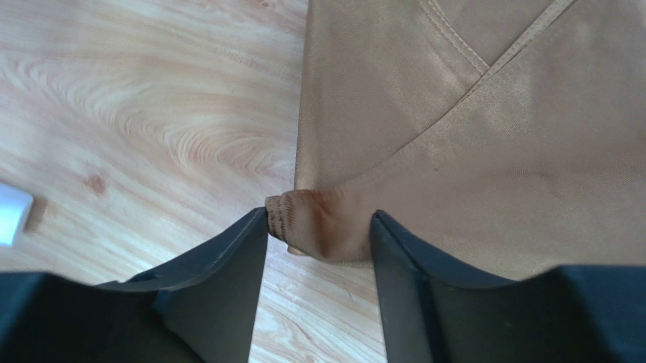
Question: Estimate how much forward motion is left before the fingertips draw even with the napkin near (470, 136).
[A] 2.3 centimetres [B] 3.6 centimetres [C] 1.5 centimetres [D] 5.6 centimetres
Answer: [D] 5.6 centimetres

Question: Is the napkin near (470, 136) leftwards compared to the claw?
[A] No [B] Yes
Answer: [A] No

